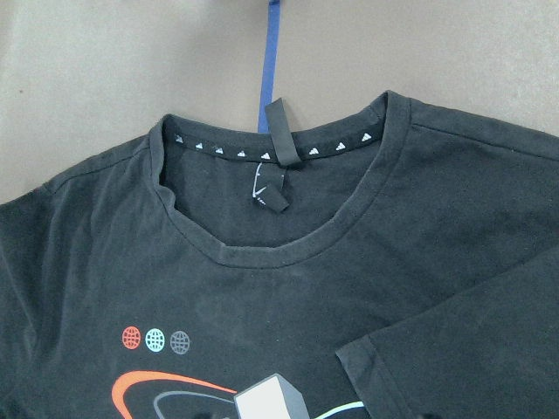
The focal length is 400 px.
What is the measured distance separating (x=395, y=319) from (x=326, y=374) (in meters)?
0.060

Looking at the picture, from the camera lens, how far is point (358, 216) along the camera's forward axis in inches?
10.96

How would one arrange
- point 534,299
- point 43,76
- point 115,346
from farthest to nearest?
point 43,76 > point 115,346 > point 534,299

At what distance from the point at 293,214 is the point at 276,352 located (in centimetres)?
9.9

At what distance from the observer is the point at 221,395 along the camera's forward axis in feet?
0.973

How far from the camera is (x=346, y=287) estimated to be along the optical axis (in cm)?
27.6

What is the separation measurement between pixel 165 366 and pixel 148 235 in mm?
105

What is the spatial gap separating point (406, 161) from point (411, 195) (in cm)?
2.3

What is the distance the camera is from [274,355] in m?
0.287

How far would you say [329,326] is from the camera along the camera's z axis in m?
0.277

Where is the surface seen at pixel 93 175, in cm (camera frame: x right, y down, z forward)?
(-16.9, -2.9, 36.3)

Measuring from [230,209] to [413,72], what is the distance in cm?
16.7

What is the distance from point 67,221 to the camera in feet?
1.177

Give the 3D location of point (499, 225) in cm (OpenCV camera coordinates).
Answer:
(13.6, 1.1, 25.0)

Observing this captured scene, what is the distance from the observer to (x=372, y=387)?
26.1 centimetres

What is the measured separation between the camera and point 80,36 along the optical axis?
39.9 centimetres

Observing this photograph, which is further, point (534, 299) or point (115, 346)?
point (115, 346)

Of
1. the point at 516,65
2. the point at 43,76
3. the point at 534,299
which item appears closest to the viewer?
the point at 534,299

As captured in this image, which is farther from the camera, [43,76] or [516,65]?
[43,76]

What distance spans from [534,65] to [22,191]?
0.449 m

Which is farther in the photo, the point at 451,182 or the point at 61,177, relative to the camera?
the point at 61,177

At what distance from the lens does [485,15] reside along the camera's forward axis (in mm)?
273

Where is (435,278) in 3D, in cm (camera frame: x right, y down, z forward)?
(9.9, 4.5, 25.9)
